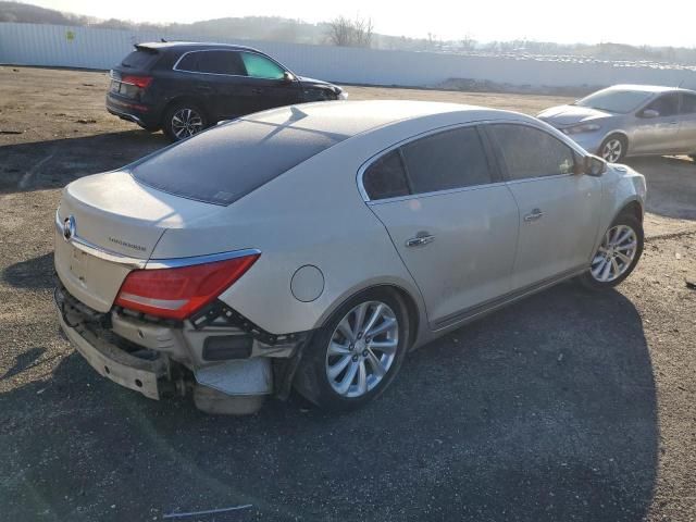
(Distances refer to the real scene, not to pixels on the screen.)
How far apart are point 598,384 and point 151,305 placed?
2786 millimetres

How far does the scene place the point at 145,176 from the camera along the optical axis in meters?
3.36

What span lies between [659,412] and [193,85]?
9.43m

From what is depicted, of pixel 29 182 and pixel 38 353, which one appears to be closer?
pixel 38 353

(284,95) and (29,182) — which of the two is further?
(284,95)

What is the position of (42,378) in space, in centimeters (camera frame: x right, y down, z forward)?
(-179, 69, 342)

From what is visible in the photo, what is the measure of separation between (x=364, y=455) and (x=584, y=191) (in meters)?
2.75

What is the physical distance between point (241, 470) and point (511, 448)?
1.40m

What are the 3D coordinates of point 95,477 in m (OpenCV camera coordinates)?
(-1.18, 1.01, 2.73)

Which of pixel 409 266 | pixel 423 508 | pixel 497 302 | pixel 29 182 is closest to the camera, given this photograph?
pixel 423 508

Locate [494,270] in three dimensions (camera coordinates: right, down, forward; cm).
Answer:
(96, 6, 383)

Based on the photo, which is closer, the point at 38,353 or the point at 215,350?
the point at 215,350

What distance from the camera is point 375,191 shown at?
10.5ft

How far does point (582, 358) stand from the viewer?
405 centimetres

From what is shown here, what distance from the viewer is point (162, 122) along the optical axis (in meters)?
10.4

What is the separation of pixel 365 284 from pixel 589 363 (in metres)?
1.92

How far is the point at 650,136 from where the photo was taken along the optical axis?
36.8ft

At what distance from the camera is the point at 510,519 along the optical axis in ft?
8.57

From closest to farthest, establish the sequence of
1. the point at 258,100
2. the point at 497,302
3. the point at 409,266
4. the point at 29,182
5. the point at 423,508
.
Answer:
the point at 423,508, the point at 409,266, the point at 497,302, the point at 29,182, the point at 258,100

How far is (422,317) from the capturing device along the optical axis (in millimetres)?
3473

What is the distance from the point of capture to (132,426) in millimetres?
3100

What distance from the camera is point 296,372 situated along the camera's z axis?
297 centimetres

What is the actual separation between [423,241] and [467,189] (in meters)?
0.57
